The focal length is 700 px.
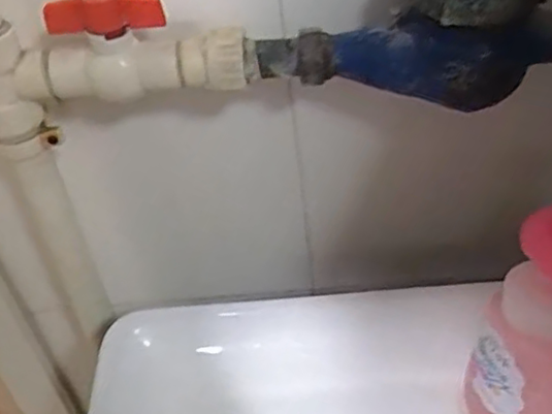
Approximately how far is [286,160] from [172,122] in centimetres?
10.1

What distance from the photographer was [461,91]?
0.448 meters

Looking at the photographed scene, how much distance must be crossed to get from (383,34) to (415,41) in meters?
0.023

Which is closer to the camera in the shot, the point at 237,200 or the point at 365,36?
the point at 365,36

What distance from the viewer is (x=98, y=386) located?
526mm

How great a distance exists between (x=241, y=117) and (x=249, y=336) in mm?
174

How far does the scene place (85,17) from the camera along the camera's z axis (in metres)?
0.444

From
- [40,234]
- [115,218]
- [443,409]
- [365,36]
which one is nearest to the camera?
[365,36]

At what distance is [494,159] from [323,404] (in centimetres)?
22.6

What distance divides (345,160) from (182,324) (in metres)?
0.184

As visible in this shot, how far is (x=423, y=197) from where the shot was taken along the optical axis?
57.4 cm

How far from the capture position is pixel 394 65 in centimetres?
44.7

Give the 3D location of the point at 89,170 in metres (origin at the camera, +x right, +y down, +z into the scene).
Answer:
(-0.169, -0.033, 0.638)

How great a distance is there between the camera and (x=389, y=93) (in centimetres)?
47.7

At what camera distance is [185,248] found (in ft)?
2.256

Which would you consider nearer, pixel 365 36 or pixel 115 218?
pixel 365 36

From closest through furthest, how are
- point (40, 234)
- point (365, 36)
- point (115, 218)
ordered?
1. point (365, 36)
2. point (40, 234)
3. point (115, 218)

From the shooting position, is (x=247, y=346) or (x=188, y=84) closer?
(x=188, y=84)

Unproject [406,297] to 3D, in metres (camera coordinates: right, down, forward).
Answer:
(0.103, 0.072, 0.545)

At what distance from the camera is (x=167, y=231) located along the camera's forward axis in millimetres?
680

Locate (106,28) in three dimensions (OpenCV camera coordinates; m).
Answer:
(-0.107, -0.113, 0.446)

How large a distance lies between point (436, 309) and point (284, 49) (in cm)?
22.9

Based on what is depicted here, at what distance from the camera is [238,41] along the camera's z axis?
0.461 meters
